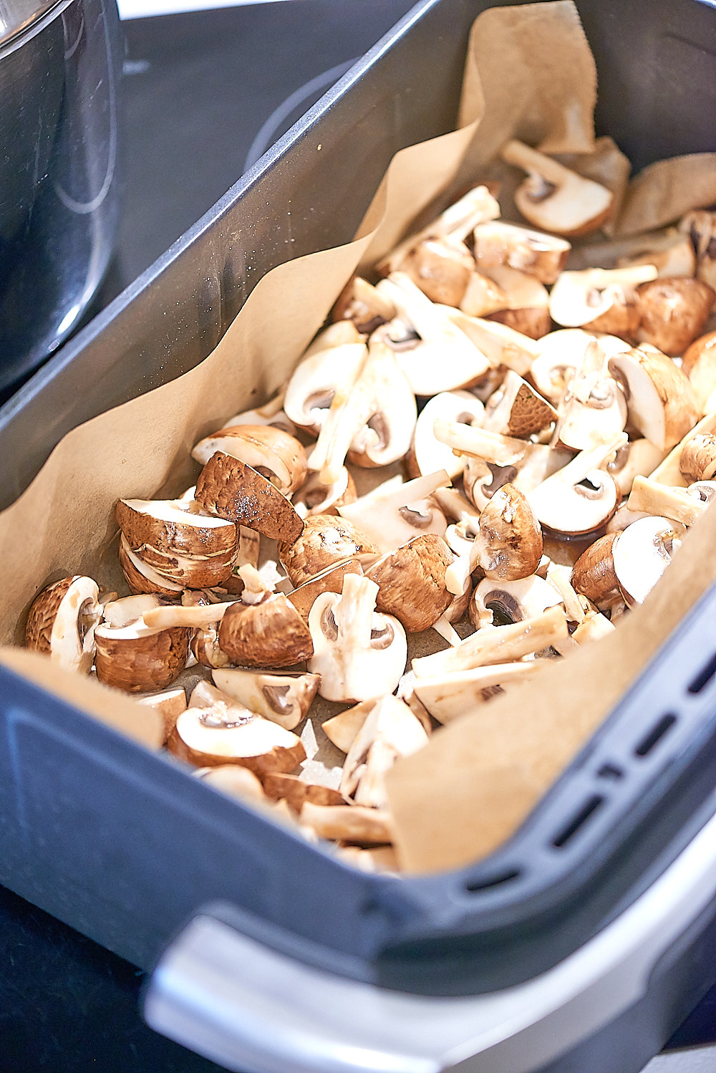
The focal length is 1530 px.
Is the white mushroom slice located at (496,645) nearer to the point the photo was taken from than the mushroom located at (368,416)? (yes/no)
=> yes
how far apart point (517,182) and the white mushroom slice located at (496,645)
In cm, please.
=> 22.0 cm
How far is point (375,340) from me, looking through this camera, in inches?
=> 20.3 in
